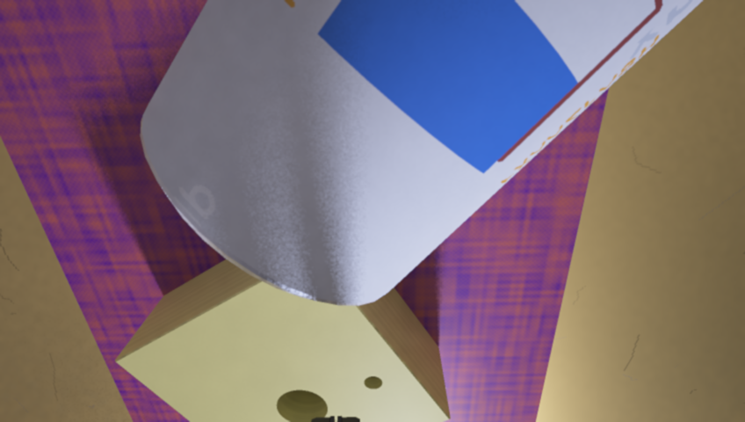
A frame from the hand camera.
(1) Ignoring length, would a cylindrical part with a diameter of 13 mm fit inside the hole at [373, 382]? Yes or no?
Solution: No
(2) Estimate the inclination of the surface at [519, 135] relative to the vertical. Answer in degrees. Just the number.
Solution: 53
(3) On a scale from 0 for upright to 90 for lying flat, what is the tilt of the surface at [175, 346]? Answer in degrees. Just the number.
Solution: 90
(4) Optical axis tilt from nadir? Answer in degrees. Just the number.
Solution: 27
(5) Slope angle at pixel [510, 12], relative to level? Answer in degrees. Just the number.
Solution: 8
